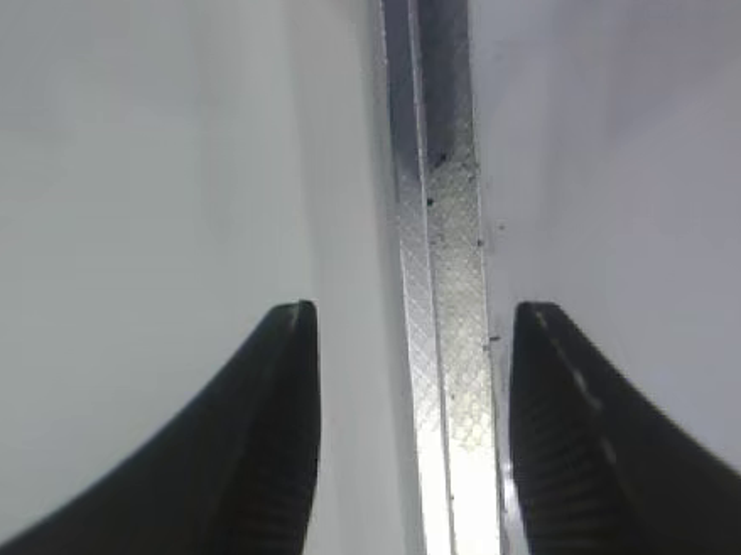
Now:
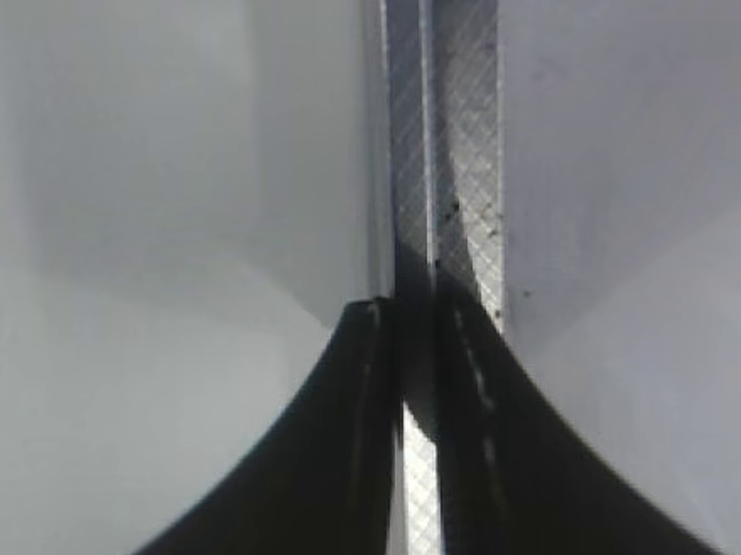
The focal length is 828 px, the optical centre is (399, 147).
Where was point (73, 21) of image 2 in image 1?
[163, 28]
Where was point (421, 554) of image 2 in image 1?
[426, 447]
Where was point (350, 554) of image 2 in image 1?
on the gripper
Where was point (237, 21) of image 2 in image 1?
[279, 26]
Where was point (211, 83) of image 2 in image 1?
[261, 73]
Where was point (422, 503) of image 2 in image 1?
[426, 403]
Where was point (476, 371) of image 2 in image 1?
on the gripper
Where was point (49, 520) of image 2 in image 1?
[135, 422]
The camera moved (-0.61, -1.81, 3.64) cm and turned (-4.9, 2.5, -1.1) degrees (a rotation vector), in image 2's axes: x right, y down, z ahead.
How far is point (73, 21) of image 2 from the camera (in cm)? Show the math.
Same point in image 1: (163, 28)
Lens distortion: small
With the camera's turn undone = (163, 28) rotated by (4.9, -2.5, 1.1) degrees = (122, -53)
Shift in y = -53 - 21 = -74 px
Pixels from centre = -53 - 147 = -200 px
Depth = (focal length * move down - pixels from centre * move ahead) / shift = (828 * (-1.81) - (-200) * 3.64) / (-74) = (-1498.68 - (-728)) / (-74) = -770.68 / (-74) = 10.4 cm
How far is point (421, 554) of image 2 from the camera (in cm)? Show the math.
Same point in image 1: (426, 447)
Lens distortion: small
With the camera's turn undone = (426, 447) rotated by (4.9, -2.5, 1.1) degrees = (385, 369)
Shift in y = 369 - 554 = -185 px
Pixels from centre = 369 - 147 = 222 px
Depth = (focal length * move down - pixels from centre * move ahead) / shift = (828 * (-1.81) - 222 * 3.64) / (-185) = (-1498.68 - 808.08) / (-185) = -2306.76 / (-185) = 12.5 cm
